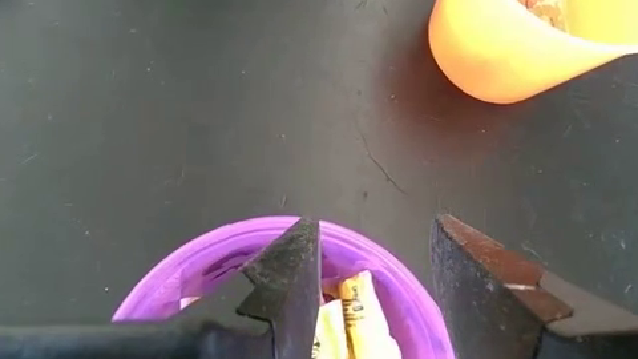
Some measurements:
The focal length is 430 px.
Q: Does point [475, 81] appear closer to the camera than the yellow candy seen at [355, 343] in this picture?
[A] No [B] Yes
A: [A] No
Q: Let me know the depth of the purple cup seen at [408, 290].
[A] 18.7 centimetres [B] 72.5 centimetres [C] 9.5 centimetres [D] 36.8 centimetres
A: [A] 18.7 centimetres
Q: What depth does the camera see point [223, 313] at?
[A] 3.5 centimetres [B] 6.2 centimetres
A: [B] 6.2 centimetres
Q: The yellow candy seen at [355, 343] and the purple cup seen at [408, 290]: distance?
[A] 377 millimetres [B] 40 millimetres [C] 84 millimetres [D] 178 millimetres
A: [B] 40 millimetres
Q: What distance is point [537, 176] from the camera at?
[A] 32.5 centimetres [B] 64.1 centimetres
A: [A] 32.5 centimetres
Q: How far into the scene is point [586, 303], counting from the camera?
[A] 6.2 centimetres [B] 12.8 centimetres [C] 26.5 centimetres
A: [A] 6.2 centimetres
